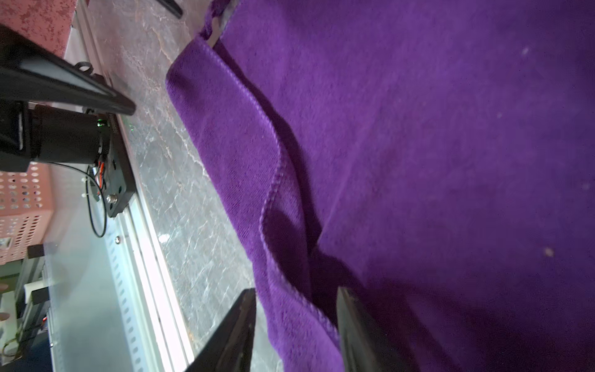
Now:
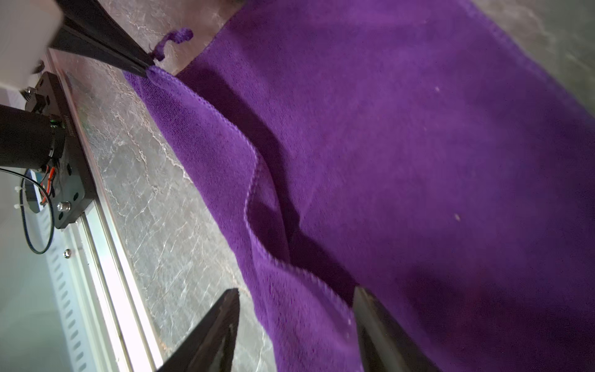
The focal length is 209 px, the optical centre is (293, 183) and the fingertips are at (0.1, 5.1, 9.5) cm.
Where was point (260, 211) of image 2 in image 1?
[278, 222]
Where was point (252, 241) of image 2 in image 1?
[266, 255]
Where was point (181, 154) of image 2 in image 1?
[207, 154]
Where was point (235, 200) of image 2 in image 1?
[255, 207]
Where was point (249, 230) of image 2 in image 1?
[264, 243]
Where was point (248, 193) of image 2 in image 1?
[265, 200]
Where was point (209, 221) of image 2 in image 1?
[226, 222]
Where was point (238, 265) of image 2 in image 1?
[254, 276]
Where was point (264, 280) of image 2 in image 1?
[277, 304]
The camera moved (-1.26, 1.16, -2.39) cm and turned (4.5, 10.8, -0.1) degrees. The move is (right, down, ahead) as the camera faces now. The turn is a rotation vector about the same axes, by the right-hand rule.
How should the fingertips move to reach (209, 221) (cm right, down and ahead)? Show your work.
In image 1: (226, 222)
Lens distortion: small
Without the rotation = (226, 222) rotated by (-4.5, -10.8, 0.1) degrees = (177, 243)
Shift in x = 177 - 209 = -32 px
Pixels from centre = 177 - 293 = -116 px
Depth = (focal length * move right - pixels from centre * move ahead) / shift = (209 * (-1.26) - (-116) * (-2.39)) / (-32) = (-263.34 - 277.24) / (-32) = -540.58 / (-32) = 16.9 cm
Right of the camera: about -6.8 cm
Down from the camera: about 2.9 cm
From the fingertips = (right, down, depth) - fingertips = (-6.8, 2.9, 16.9) - (0.1, 5.1, 9.5) = (-6.9, -2.2, 7.4) cm
Would the fingertips close on that exact spot? no
